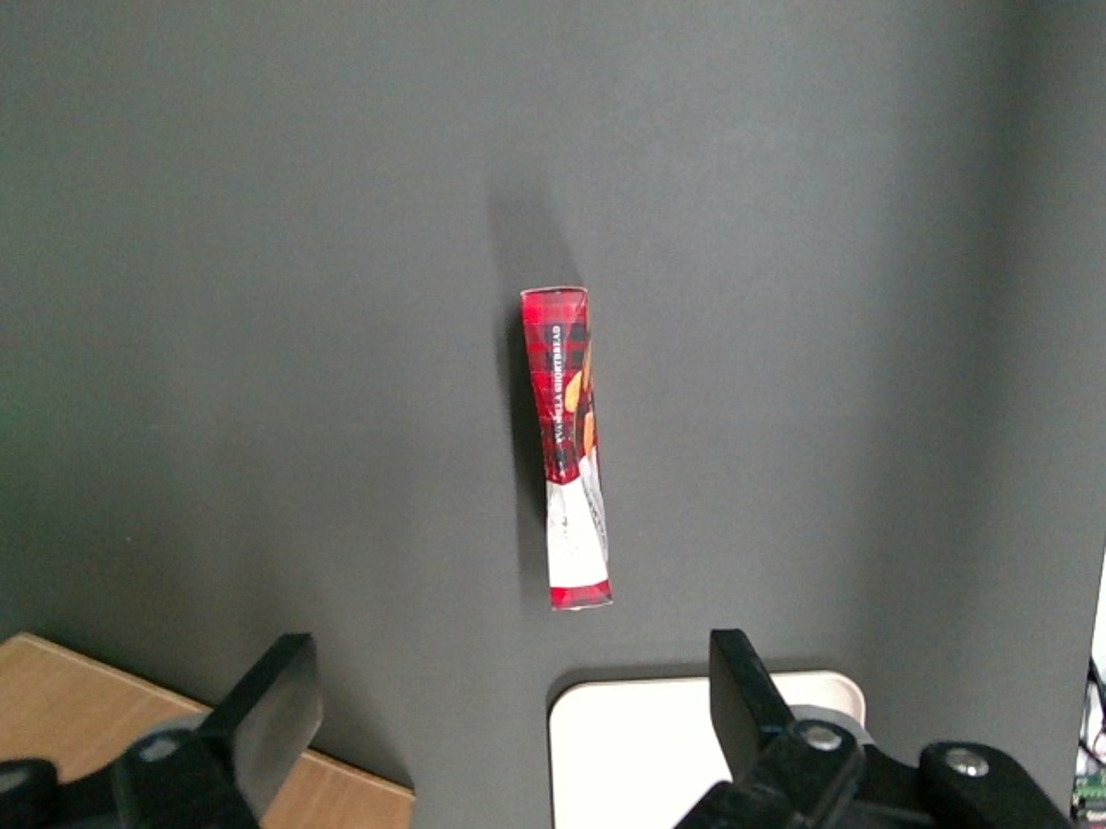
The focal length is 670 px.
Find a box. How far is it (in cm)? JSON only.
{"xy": [571, 449], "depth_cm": 42.0}
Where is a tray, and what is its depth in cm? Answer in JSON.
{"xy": [631, 760], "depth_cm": 57.6}
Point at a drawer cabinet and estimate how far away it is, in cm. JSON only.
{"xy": [69, 698], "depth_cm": 50.4}
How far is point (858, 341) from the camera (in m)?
0.517
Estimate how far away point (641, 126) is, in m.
0.487
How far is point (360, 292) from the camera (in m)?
0.505
